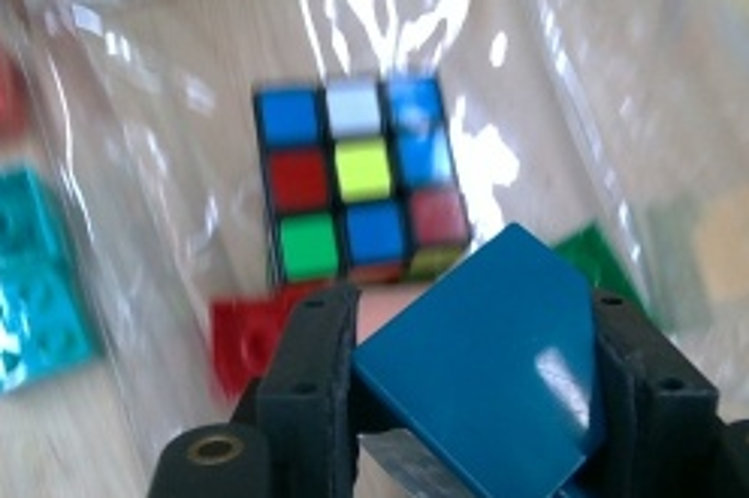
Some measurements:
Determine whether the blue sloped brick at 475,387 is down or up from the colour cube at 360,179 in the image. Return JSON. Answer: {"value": "down"}
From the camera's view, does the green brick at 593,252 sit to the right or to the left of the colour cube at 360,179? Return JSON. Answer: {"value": "right"}
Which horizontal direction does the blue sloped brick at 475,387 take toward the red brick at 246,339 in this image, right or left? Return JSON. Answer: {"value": "left"}
